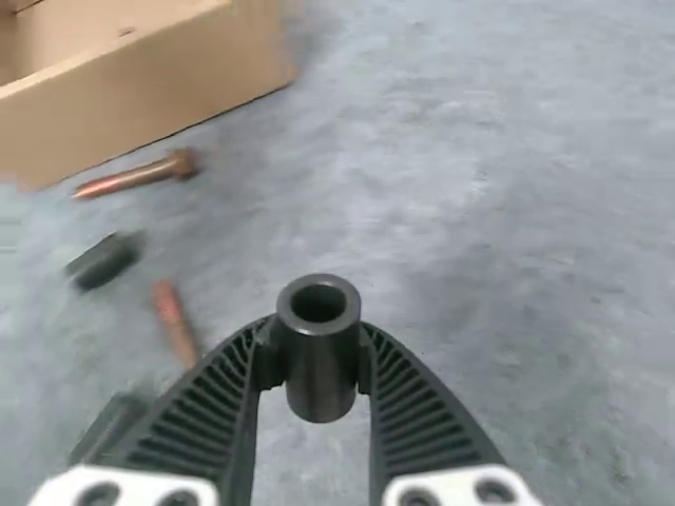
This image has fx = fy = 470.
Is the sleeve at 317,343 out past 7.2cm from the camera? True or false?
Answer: True.
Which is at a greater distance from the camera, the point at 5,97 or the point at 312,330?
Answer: point at 5,97
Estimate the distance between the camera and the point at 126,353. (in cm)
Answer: 24.3
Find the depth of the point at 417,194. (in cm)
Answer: 25.4
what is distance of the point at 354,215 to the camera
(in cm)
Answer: 25.5
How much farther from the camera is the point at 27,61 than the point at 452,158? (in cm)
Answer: 8.2
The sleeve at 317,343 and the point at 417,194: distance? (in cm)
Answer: 16.4
